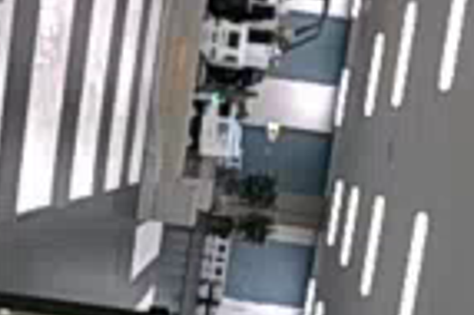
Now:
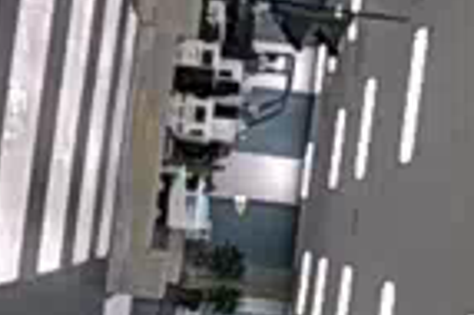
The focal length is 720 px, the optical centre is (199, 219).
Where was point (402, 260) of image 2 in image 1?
[439, 190]
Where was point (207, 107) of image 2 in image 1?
[240, 32]
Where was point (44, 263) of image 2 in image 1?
[76, 189]
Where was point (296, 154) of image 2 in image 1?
[331, 80]
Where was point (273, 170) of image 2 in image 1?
[307, 97]
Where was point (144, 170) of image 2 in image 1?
[176, 96]
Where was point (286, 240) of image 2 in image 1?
[319, 168]
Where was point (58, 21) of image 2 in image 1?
out of view
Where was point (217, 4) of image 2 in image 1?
out of view
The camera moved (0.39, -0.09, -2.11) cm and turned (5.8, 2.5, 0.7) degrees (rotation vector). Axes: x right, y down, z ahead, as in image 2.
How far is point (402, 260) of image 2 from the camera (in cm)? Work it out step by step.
Same point in image 1: (439, 190)
Lens distortion: small
Corrected for the turn = (439, 190) rotated by (-5.8, -2.5, -0.7) degrees = (405, 260)
Shift in x = 405 − 402 = 3 px, too small to triangulate
Depth ≈ 642.4 cm
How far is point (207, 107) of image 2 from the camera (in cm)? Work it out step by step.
Same point in image 1: (240, 32)
Lens distortion: small
Corrected for the turn = (240, 32) rotated by (-5.8, -2.5, -0.7) degrees = (206, 108)
Shift in x = 206 − 207 = -1 px, too small to triangulate
Depth ≈ 986.0 cm
